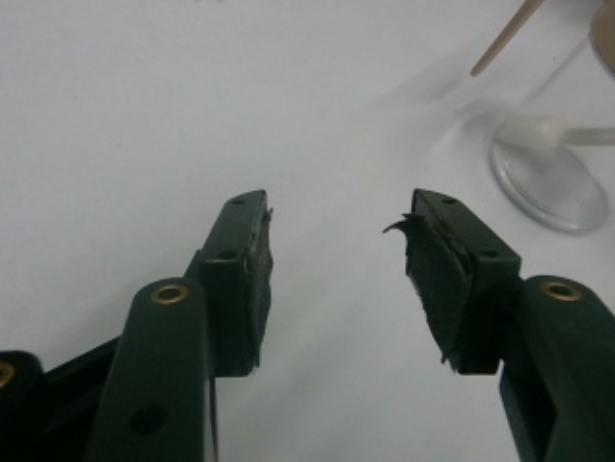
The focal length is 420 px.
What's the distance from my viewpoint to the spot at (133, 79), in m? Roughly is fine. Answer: Maybe 0.20 m.
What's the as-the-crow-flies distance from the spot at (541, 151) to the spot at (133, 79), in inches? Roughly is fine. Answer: About 8 in.
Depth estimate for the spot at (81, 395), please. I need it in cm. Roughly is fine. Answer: 7 cm, roughly.
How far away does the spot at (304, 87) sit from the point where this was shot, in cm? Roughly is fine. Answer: It's about 23 cm away.
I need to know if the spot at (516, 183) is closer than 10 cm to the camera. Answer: No
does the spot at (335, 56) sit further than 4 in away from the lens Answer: Yes
